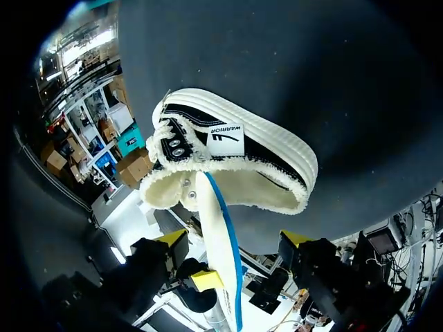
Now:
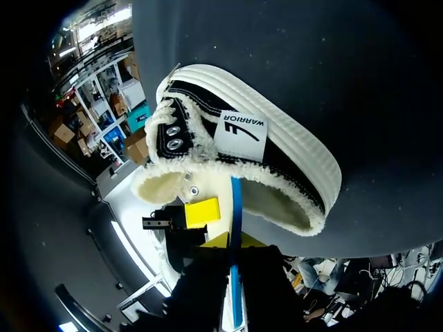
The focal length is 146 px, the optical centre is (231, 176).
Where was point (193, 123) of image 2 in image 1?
[190, 137]
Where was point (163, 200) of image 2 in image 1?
[167, 204]
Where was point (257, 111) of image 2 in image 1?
[237, 118]
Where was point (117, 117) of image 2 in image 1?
[107, 143]
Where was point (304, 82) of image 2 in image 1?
[268, 91]
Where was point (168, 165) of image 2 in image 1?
[176, 166]
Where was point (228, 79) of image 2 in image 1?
[211, 98]
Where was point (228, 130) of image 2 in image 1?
[215, 139]
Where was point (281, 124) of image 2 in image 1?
[256, 125]
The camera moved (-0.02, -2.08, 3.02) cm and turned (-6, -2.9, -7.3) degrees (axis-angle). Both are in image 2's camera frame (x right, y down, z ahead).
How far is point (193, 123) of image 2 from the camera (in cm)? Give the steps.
In image 1: (190, 137)
Lens distortion: too large to triangulate
Estimated depth ~ 10.7 cm
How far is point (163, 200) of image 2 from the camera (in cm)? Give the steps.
In image 1: (167, 204)
Lens distortion: too large to triangulate
Estimated depth ~ 13.8 cm
